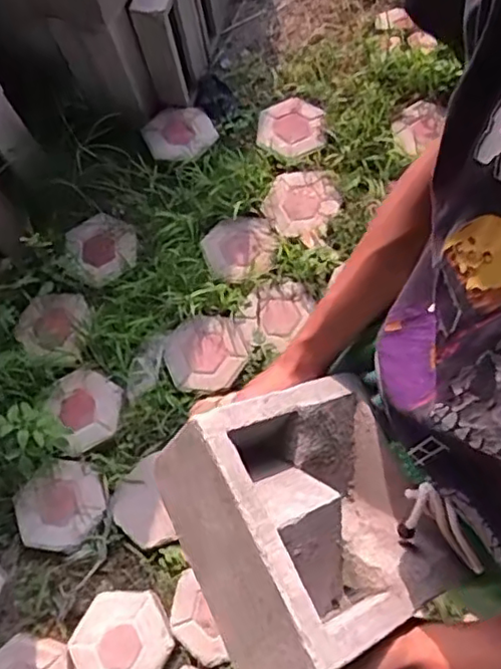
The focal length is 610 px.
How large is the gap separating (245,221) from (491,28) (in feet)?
4.520

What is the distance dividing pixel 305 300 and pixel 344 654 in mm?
1175

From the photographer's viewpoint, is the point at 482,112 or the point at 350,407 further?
the point at 350,407

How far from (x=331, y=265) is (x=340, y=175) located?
25.7cm

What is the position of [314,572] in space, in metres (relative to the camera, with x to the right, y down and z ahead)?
(0.052, 0.189, 0.499)

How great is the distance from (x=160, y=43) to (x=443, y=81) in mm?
773

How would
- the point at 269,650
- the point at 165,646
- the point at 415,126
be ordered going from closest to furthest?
the point at 269,650 → the point at 165,646 → the point at 415,126

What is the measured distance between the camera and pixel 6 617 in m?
1.387

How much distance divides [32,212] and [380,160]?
0.903 metres

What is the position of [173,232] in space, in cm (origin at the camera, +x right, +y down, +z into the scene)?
(-20.2, -26.7, 159.7)

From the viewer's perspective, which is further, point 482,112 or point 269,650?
point 269,650

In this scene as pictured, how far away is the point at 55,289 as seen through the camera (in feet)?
5.172

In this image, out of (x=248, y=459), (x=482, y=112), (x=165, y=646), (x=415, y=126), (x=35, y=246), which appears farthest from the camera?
(x=415, y=126)

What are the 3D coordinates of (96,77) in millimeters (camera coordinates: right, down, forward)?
(-386, -645, 1520)

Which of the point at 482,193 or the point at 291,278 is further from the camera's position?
the point at 291,278

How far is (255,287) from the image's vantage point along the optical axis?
1574mm

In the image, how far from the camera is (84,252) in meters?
1.653

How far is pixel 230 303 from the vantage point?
5.123ft

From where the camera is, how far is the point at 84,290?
1562 millimetres

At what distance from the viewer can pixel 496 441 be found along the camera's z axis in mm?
340

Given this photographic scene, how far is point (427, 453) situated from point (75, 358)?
1251mm

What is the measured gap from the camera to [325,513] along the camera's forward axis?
1.621 feet

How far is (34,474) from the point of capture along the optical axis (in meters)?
1.432
